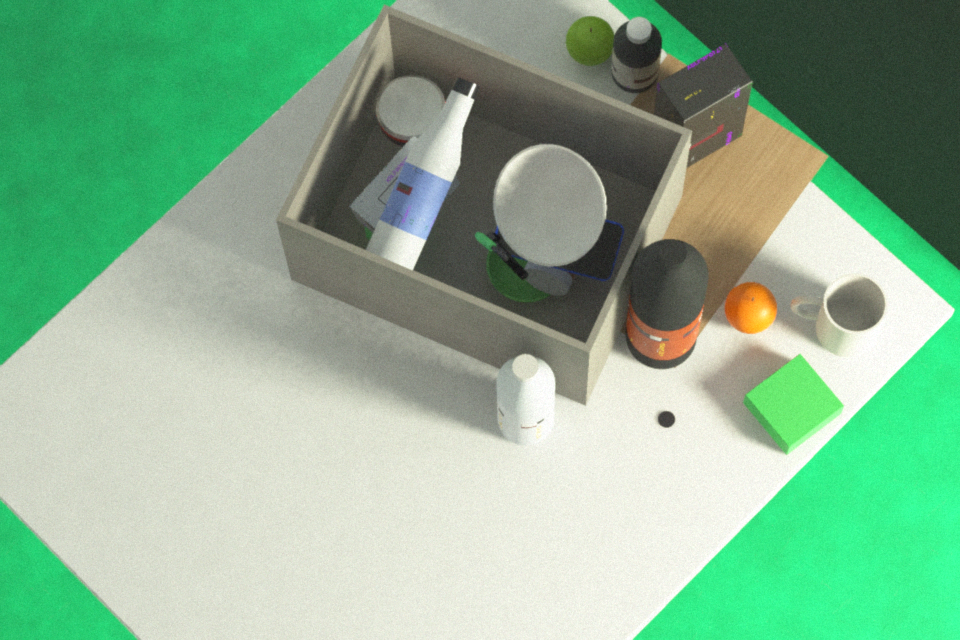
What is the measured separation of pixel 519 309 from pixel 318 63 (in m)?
1.028

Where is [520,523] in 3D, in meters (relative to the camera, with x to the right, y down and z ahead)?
(0.049, 0.246, 3.343)

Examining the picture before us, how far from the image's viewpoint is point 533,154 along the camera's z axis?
328.4cm

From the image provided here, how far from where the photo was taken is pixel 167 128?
14.098ft

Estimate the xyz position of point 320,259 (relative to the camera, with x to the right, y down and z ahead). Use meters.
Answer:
(-0.190, -0.072, 3.304)

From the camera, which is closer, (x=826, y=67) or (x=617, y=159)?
(x=617, y=159)

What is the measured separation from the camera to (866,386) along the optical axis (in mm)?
3389

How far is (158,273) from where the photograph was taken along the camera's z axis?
344.9 centimetres

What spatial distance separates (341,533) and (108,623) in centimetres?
83.1

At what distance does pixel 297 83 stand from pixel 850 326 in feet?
4.039

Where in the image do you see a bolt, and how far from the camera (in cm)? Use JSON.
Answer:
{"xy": [511, 260], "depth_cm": 329.4}

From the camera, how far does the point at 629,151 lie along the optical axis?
3383 mm

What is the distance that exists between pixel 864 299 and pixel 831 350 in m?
0.075

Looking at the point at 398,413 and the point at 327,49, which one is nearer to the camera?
the point at 398,413

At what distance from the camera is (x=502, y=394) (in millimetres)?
3228

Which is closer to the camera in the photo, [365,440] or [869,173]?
[365,440]

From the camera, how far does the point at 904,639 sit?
13.229ft

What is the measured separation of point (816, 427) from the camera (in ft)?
10.953

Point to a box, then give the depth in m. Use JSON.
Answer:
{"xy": [706, 101], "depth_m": 3.316}
